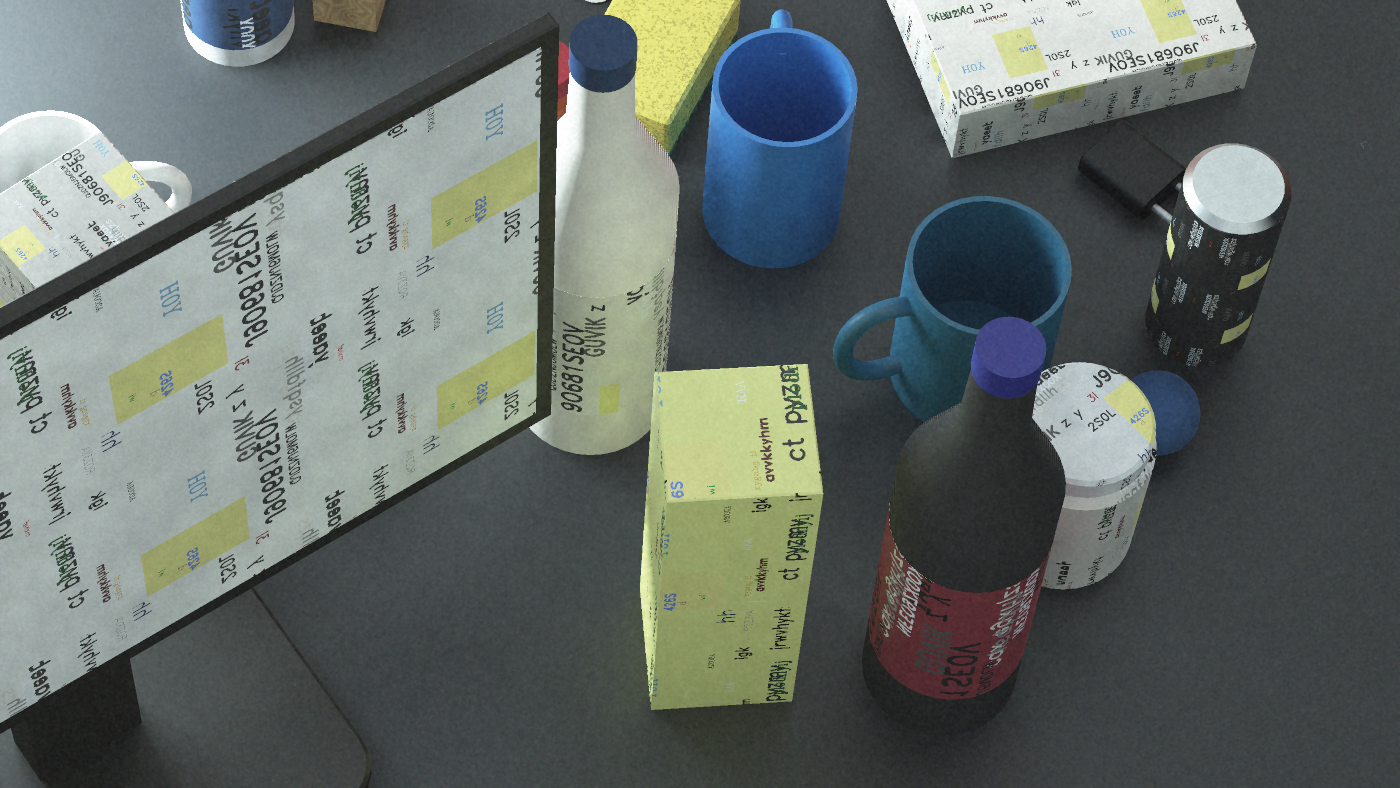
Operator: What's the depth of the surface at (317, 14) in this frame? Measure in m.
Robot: approx. 2.02 m
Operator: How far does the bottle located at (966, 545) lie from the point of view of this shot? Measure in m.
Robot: approx. 1.67 m
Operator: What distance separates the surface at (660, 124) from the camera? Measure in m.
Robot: approx. 1.96 m
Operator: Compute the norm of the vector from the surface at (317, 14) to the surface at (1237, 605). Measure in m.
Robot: approx. 0.58 m
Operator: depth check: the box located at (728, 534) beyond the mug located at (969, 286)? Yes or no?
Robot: no
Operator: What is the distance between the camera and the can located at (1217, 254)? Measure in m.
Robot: approx. 1.85 m
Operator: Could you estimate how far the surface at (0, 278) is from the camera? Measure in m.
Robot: approx. 1.74 m
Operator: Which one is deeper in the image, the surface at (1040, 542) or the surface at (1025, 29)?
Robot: the surface at (1025, 29)
